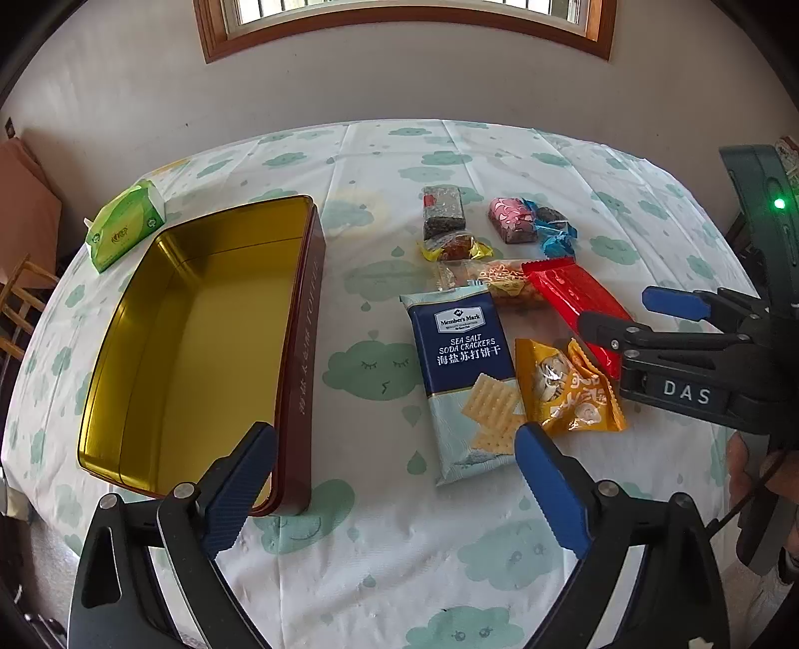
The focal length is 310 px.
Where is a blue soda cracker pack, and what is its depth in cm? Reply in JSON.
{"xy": [462, 343], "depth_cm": 18.2}
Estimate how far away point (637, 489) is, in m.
0.145
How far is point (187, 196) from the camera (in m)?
0.360
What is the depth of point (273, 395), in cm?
19.7
